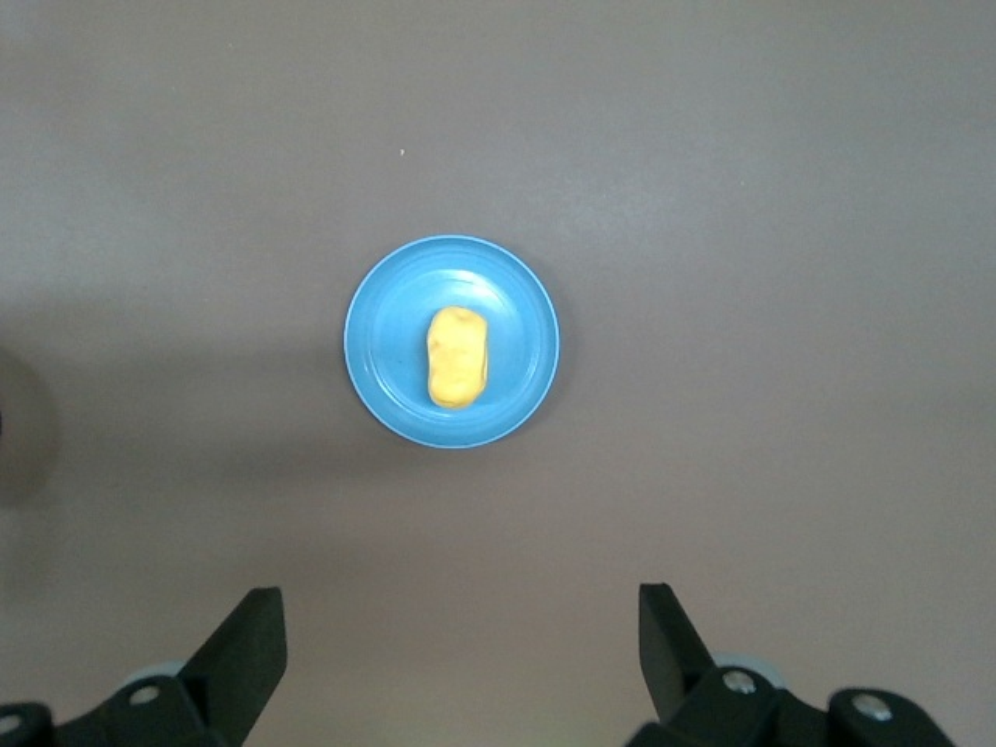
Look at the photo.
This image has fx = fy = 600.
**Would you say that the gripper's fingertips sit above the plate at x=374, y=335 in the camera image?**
no

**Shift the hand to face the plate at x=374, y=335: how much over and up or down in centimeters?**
10.4 centimeters to the left, then 5.1 centimeters up

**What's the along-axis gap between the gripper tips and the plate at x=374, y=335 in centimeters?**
40.7 centimeters

